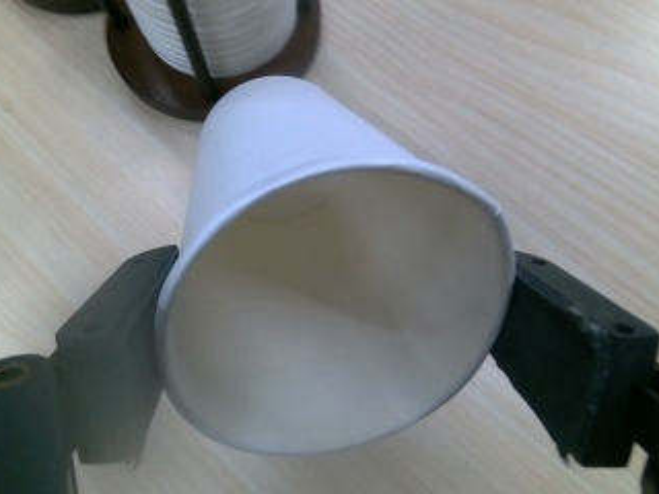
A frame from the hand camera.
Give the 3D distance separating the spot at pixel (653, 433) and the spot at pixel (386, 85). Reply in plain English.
The distance from the spot at pixel (653, 433) to the spot at pixel (386, 85) is 18.3 cm.
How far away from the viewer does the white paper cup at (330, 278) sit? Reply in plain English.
The z-distance from the camera to the white paper cup at (330, 278) is 12.2 cm.
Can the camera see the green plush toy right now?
No
